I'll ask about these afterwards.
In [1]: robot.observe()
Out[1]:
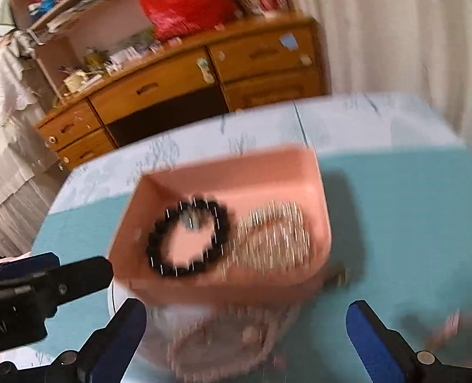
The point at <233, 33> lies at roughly 28.5 inches from the camera.
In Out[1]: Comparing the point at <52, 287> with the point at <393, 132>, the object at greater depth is the point at <393, 132>.
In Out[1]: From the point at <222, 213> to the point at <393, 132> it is 9.2 inches.
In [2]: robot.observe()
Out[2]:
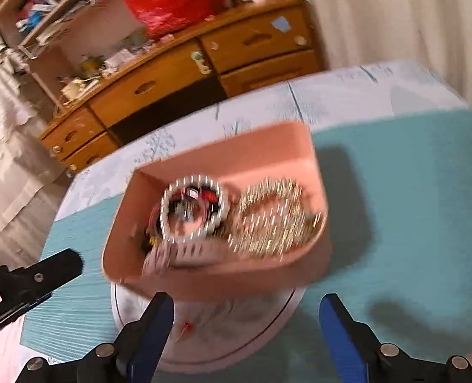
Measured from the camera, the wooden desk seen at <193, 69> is 31.7 inches away.
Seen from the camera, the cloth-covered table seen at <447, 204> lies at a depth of 6.0 inches.
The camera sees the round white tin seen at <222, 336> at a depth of 6.2 inches.
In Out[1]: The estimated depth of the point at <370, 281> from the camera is 6.6 inches.
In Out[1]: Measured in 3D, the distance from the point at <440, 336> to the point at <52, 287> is 9.4 inches.
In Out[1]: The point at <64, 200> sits 16.0 inches from the camera.
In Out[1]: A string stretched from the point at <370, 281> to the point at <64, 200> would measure 19.1 inches.
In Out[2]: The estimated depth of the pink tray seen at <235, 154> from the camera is 9.2 inches.
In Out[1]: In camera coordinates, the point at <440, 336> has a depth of 4.7 inches.
